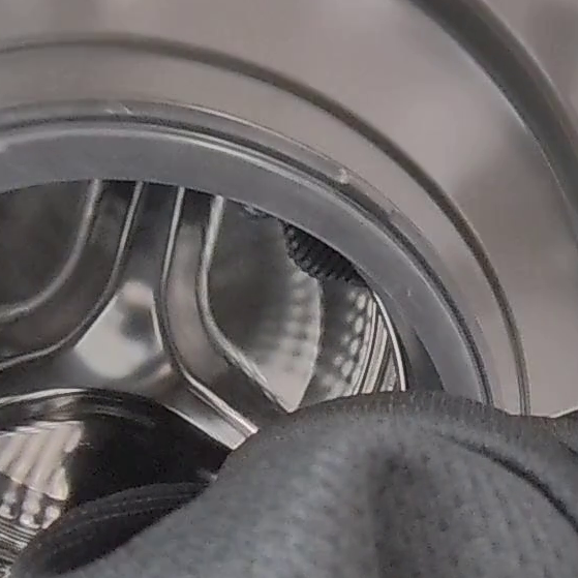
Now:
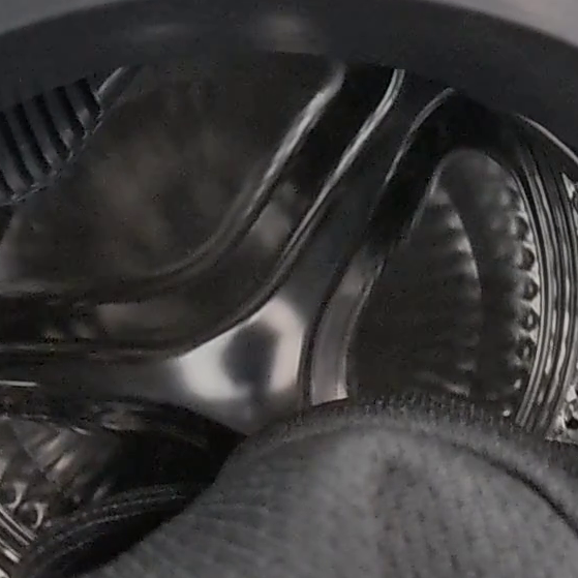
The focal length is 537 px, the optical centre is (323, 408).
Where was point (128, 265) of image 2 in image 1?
[12, 293]
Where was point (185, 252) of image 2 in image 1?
[50, 270]
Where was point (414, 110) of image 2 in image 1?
hidden
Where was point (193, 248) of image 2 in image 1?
[55, 265]
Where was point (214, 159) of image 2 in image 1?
[49, 193]
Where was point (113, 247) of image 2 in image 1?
out of view
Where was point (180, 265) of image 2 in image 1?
[49, 281]
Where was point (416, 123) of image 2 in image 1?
hidden
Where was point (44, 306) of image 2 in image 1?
out of view
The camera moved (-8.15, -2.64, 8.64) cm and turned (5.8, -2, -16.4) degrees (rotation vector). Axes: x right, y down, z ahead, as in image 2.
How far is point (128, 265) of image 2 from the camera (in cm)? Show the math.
Same point in image 1: (12, 293)
Lens distortion: too large to triangulate
Depth ≈ 32.0 cm
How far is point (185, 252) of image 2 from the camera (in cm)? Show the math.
Same point in image 1: (50, 270)
Lens distortion: too large to triangulate
Depth ≈ 31.8 cm
